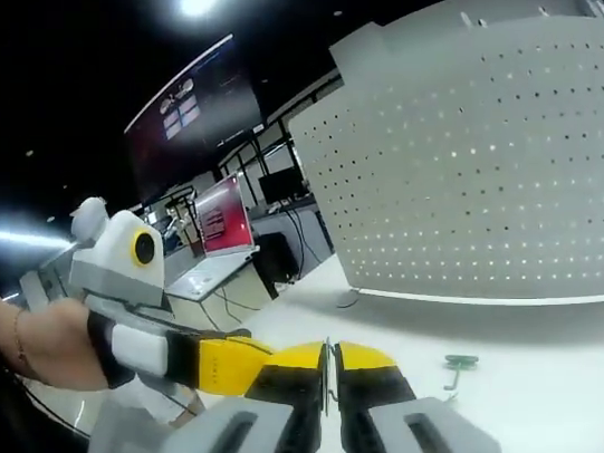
pixel 276,377 camera distance: 7.0 centimetres
pixel 443,145–pixel 276,377 distance: 29.3 centimetres
shallower of pixel 342,231 and pixel 277,244: pixel 342,231
front-most of pixel 289,211, pixel 415,336: pixel 415,336
depth to pixel 443,145: 24.0 centimetres
